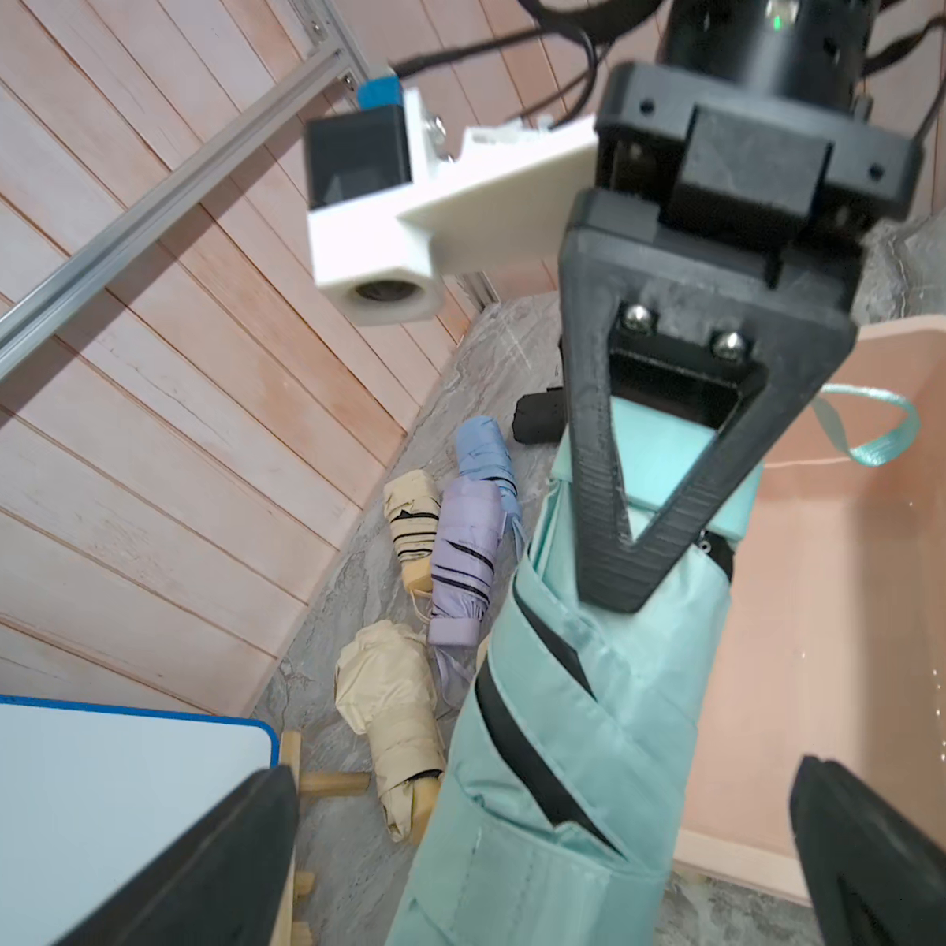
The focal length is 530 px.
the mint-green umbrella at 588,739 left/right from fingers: right 1.0 cm
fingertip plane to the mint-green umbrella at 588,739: 2.4 cm
